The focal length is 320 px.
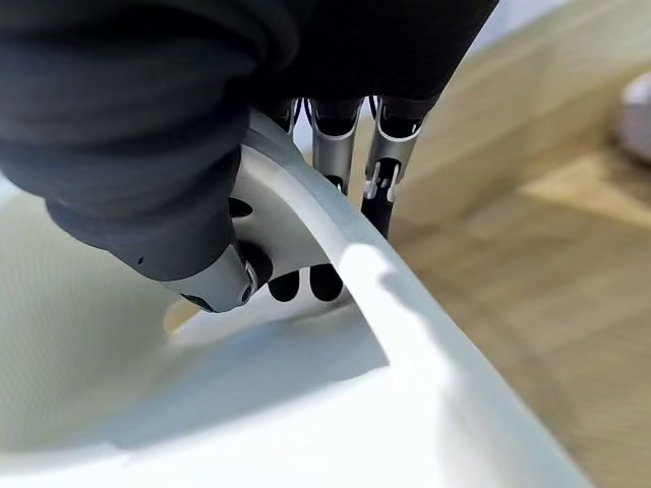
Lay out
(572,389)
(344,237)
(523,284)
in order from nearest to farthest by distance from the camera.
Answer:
(344,237)
(572,389)
(523,284)

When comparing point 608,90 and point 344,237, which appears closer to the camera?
point 344,237

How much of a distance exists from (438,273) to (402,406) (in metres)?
0.100

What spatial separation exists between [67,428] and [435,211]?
8.98 inches

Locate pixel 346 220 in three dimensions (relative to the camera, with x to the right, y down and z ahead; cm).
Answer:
(0.8, -0.9, 7.4)

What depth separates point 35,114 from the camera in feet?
0.143

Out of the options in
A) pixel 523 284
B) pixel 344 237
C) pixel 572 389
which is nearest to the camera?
pixel 344 237

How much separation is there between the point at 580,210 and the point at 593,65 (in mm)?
94

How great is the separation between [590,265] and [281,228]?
0.145 metres

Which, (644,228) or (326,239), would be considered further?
(644,228)

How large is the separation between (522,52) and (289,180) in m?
0.200

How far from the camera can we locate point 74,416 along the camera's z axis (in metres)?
0.142

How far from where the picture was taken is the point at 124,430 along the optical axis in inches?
5.55

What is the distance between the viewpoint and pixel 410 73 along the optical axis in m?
0.074

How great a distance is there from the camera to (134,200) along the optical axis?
2.30 inches

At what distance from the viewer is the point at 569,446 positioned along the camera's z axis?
0.365ft

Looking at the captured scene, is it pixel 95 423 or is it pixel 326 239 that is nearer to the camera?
pixel 326 239

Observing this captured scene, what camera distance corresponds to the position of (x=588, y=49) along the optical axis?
0.182m

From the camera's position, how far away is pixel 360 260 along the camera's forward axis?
68 millimetres

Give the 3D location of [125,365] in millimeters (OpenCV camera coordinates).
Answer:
(-94, 54, 164)

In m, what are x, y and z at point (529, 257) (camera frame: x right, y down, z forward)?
(0.112, -0.001, 0.164)

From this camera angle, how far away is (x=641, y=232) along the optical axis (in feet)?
0.469

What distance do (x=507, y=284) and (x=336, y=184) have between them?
102 millimetres
